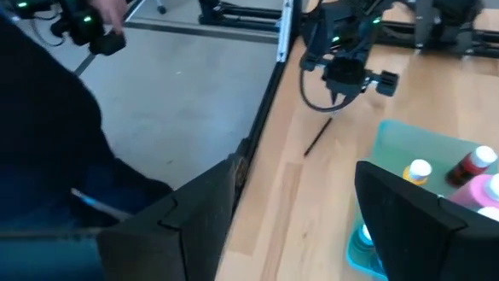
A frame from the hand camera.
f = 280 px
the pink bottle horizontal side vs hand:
right
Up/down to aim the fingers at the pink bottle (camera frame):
down
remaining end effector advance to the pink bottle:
18 centimetres
